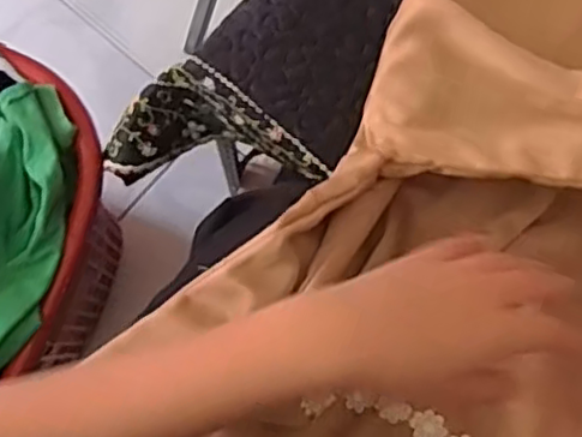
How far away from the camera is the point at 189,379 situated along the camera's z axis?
1.153 feet

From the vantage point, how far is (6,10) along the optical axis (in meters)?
1.182

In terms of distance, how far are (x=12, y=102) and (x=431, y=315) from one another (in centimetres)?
48.8

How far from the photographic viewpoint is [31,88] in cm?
70.3

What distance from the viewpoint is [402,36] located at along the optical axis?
58.6cm

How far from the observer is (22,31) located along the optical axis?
3.892 ft

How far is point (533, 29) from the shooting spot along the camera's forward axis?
0.607 metres

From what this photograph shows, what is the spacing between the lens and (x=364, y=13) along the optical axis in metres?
0.617

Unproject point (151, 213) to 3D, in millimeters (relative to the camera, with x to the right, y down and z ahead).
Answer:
(-206, -10, 1133)

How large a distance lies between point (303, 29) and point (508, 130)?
0.603ft

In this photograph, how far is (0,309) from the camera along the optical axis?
0.670m

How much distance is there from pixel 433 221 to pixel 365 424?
154 millimetres

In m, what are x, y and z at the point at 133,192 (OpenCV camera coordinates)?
(-0.230, -0.039, 1.122)

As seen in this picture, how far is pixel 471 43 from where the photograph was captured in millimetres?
574

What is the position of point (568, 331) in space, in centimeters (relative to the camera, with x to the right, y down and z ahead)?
(19.0, 7.7, 54.1)
